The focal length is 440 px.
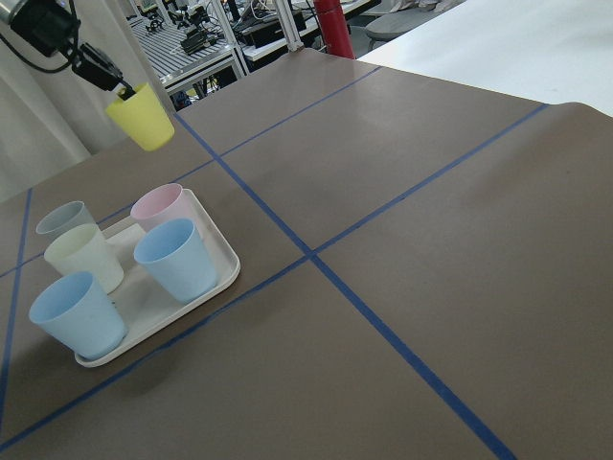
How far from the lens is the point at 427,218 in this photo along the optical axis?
0.517 metres

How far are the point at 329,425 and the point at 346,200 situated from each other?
1.022ft

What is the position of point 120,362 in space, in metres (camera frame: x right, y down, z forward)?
(-0.212, 0.152, 0.502)

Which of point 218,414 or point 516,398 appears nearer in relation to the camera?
point 516,398

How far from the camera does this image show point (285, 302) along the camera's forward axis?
0.487 metres

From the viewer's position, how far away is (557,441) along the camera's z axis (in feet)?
0.977

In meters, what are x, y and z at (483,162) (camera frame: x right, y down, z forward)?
(0.223, -0.084, 0.563)

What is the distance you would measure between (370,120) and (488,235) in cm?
36.3

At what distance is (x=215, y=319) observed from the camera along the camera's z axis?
1.656 feet

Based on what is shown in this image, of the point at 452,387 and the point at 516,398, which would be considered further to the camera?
the point at 452,387

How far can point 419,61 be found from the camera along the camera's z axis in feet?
3.737

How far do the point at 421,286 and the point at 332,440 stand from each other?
0.171m

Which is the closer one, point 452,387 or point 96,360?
point 452,387

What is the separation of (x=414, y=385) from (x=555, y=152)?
345mm

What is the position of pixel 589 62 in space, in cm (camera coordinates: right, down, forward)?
(54.9, -32.3, 85.8)

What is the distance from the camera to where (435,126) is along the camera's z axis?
673mm

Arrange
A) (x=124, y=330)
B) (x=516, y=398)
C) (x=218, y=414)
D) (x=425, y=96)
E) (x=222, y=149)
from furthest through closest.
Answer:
(x=222, y=149) → (x=425, y=96) → (x=124, y=330) → (x=218, y=414) → (x=516, y=398)

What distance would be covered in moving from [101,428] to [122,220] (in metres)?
0.392

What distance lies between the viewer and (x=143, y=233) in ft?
2.346

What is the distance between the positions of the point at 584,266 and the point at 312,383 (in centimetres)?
26.5

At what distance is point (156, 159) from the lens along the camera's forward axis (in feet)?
3.124

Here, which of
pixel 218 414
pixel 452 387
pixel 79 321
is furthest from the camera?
pixel 79 321

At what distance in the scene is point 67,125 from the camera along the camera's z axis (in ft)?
5.051
